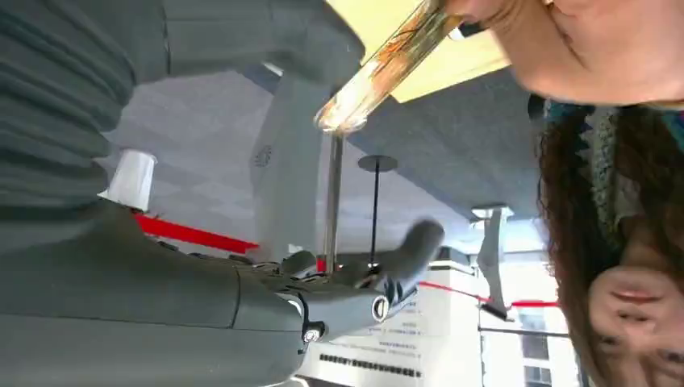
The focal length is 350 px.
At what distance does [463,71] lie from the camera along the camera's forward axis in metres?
0.468

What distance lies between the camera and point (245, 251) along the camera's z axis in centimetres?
129.1

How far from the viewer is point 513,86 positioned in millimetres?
1811

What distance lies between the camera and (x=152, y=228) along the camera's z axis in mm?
1099
